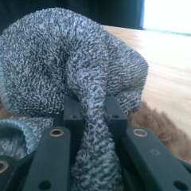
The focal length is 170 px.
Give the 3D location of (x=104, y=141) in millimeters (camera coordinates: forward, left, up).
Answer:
(75, -4, -20)

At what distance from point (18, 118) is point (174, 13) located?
71.08 inches

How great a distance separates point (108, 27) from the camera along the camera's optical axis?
0.521 m

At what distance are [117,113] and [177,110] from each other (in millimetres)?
191

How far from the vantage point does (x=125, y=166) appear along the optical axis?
0.072 meters

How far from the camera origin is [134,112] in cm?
12.8

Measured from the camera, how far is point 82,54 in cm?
9.4

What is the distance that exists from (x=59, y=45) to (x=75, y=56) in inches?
0.46

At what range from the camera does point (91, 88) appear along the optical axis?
0.087 meters

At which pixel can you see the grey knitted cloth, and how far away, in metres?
(64,60), 0.098 metres

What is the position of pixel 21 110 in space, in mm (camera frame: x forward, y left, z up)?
(98, 44, -9)

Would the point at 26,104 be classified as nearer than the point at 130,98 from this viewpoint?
Yes

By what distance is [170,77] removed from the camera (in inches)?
11.90

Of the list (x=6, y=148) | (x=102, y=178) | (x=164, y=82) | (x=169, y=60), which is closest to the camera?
(x=102, y=178)

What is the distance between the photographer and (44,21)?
101 millimetres

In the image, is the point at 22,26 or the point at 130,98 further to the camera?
the point at 130,98

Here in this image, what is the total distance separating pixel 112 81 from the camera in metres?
0.111

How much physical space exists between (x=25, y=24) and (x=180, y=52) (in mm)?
332
